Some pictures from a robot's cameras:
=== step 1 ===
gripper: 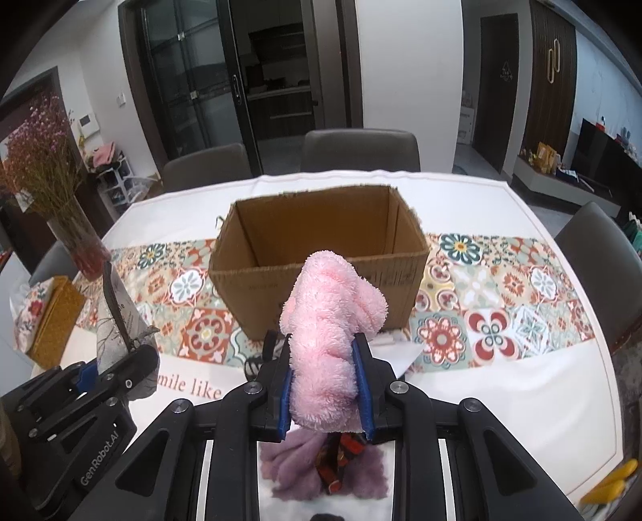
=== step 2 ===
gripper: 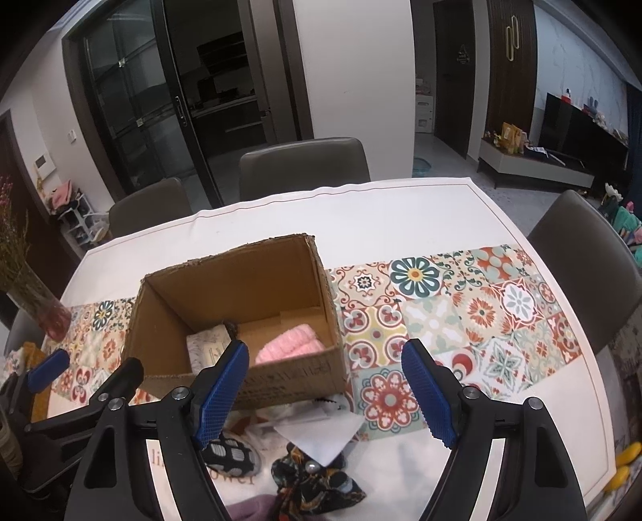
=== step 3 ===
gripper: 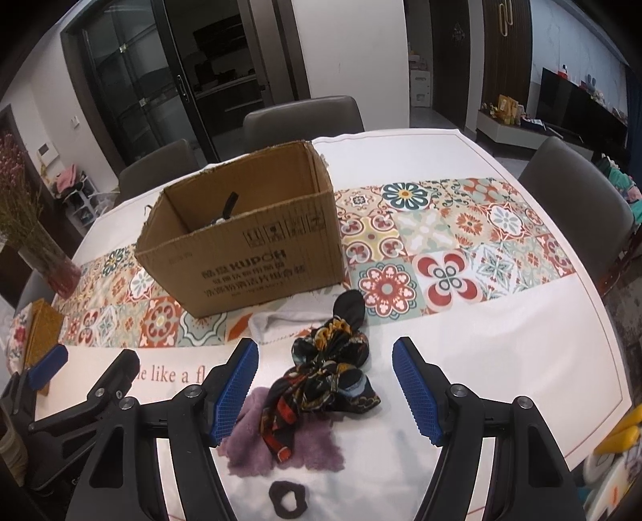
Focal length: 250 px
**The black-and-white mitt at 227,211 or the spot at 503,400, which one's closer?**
The spot at 503,400 is in front.

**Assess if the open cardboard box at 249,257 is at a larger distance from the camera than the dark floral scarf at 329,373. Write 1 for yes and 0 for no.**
1

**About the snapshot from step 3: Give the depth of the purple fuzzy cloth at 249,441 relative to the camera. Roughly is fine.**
The depth is 22 cm.

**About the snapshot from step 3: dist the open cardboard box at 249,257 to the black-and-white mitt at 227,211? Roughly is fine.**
Around 10 cm.

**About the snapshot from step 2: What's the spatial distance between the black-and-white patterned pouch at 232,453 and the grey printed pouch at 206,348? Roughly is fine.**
16 cm or so.

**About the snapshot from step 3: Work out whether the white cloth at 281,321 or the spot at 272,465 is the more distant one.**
The white cloth at 281,321 is the more distant one.

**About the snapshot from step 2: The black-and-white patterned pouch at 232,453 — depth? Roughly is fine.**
It's 22 cm away.

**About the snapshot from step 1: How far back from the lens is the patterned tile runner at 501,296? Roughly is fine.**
Estimated at 36 cm.

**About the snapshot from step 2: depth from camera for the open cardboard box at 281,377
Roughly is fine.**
The open cardboard box at 281,377 sits about 20 cm away.

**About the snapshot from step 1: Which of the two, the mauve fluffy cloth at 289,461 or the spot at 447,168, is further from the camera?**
The spot at 447,168.

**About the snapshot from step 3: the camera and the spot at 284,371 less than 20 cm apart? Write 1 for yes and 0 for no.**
0

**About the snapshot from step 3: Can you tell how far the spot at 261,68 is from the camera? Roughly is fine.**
Somewhere near 114 cm.

